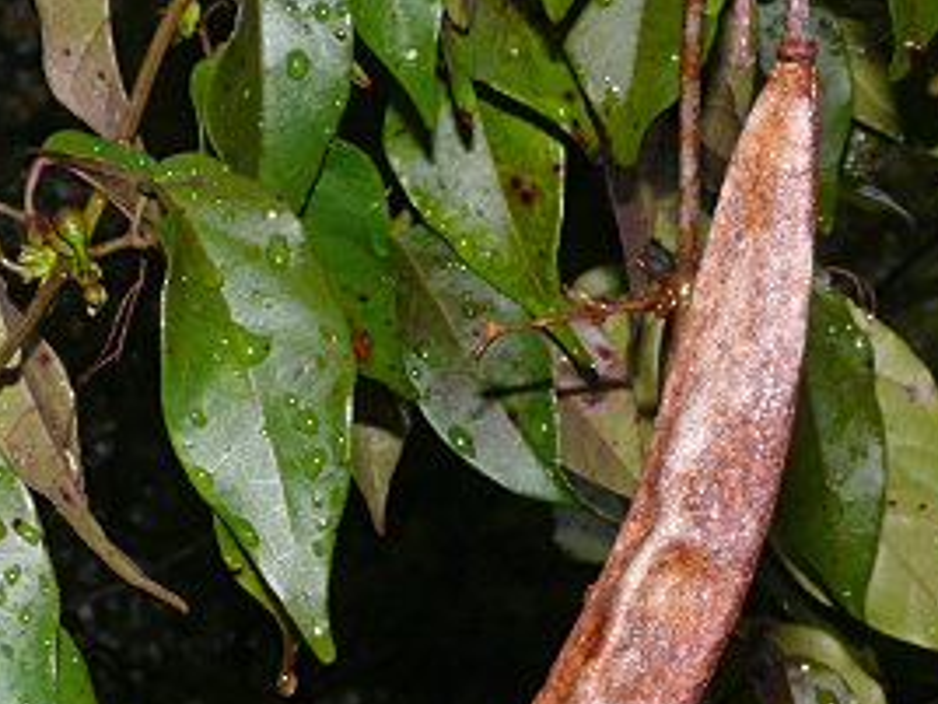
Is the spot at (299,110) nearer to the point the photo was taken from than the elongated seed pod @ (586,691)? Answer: no
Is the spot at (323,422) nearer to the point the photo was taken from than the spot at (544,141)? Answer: yes
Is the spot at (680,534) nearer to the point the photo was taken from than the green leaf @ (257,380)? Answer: yes
